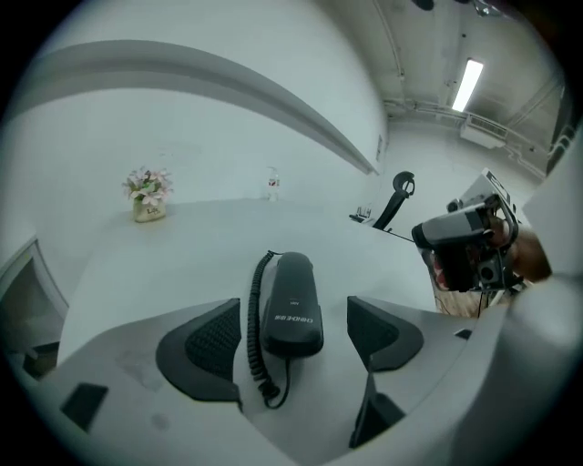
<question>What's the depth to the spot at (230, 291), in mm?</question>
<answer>The camera sees the spot at (230, 291) at a depth of 185 mm.</answer>
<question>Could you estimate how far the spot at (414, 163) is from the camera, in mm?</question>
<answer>The distance from the camera to the spot at (414, 163) comes out to 2309 mm.</answer>
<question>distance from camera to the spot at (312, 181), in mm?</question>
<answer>The z-distance from the camera to the spot at (312, 181) is 1311 mm.</answer>
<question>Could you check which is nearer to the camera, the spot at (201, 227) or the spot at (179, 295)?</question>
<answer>Of the spot at (201, 227) and the spot at (179, 295), the lower depth value goes to the spot at (179, 295).</answer>
